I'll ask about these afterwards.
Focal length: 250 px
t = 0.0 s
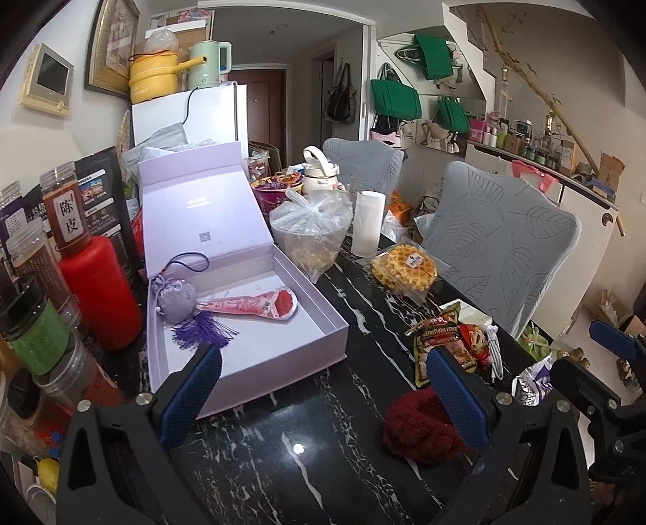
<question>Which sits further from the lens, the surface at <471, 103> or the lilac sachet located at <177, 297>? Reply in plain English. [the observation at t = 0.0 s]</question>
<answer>The surface at <471, 103> is the farther one.</answer>
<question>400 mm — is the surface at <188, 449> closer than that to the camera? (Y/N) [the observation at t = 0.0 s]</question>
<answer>Y</answer>
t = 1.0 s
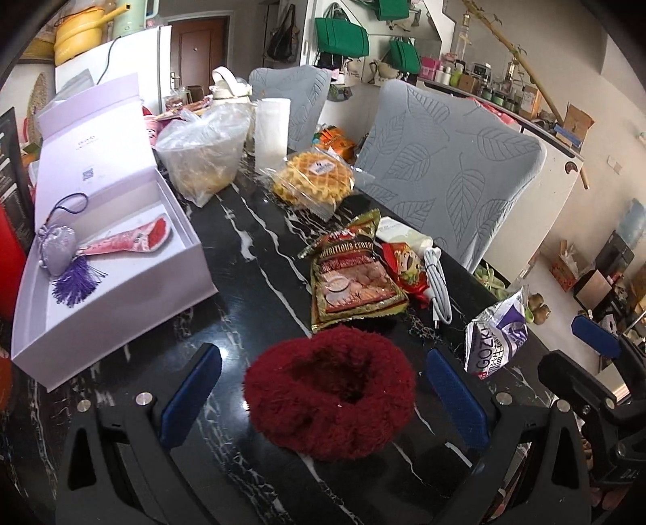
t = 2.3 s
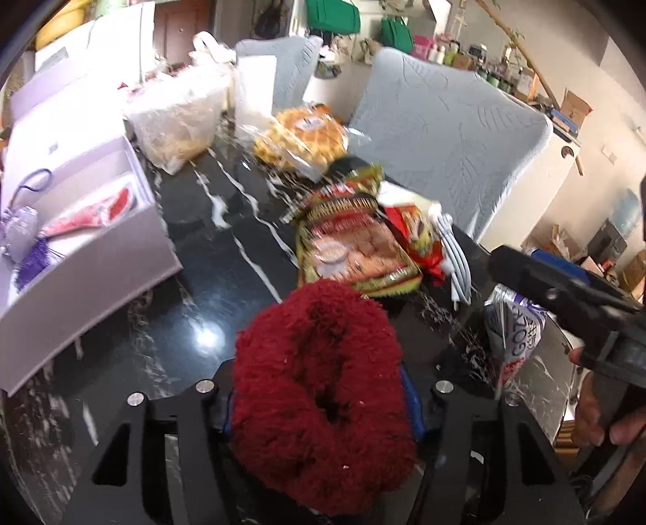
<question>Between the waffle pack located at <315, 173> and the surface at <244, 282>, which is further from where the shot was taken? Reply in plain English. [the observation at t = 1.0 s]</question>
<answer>Looks like the waffle pack located at <315, 173>.</answer>
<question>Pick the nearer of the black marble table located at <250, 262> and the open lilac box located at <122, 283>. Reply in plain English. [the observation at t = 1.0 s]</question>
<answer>The open lilac box sits closer.</answer>
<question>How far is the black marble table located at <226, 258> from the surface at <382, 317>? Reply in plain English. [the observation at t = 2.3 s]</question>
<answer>roughly 122 mm</answer>
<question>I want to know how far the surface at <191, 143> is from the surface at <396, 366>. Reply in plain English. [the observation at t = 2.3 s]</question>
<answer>311 mm or so.</answer>
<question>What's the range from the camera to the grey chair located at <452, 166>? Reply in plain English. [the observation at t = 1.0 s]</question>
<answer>About 450 mm from the camera.</answer>
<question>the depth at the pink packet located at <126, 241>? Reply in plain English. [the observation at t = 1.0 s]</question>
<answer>It's about 227 mm away.</answer>
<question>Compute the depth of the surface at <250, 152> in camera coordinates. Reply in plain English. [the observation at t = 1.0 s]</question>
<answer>Looks like 446 mm.</answer>
